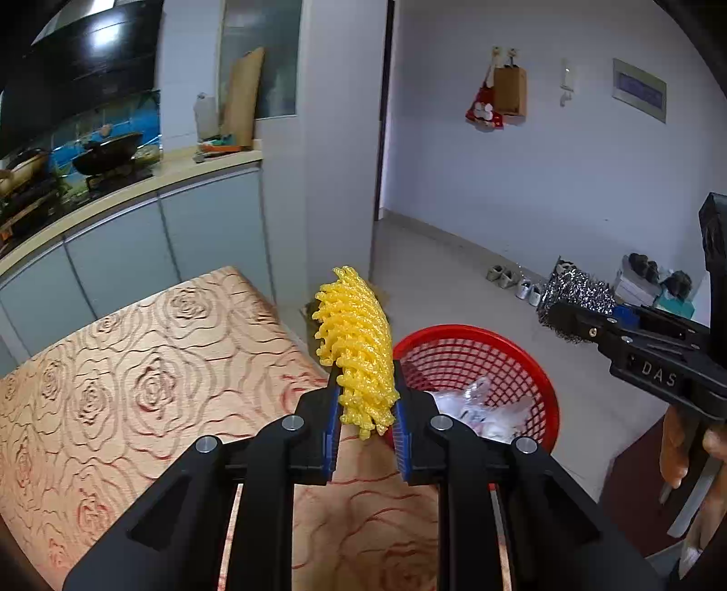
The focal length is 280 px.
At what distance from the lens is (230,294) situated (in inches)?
13.96

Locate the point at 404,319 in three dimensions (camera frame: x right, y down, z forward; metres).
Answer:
(0.206, 0.087, 1.377)

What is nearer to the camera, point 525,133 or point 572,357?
point 572,357

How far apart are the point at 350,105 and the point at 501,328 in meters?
1.252

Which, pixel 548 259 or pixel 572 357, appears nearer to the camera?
pixel 572 357

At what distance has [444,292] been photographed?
1583 millimetres

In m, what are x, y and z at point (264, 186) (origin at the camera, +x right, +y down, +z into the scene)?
(-0.358, -0.421, 0.917)

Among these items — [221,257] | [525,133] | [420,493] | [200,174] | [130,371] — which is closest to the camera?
[420,493]

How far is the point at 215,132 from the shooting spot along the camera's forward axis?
3.285 ft

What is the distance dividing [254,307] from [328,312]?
23.9 cm

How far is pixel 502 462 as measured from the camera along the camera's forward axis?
0.213 feet

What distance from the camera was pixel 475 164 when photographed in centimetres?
165.5

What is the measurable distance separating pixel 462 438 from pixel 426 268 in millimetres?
1771

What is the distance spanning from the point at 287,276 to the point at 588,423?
4.812 ft

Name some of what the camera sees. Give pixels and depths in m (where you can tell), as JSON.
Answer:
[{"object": "red basket", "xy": [533, 367], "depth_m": 0.289}, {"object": "steel wool", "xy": [577, 296], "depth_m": 0.144}, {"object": "table", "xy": [136, 387], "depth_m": 0.218}, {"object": "yellow foam net sleeve", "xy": [354, 346]}]

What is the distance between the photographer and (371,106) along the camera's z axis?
2.509 ft

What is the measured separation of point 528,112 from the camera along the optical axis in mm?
1203

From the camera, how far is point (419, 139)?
1.849 m
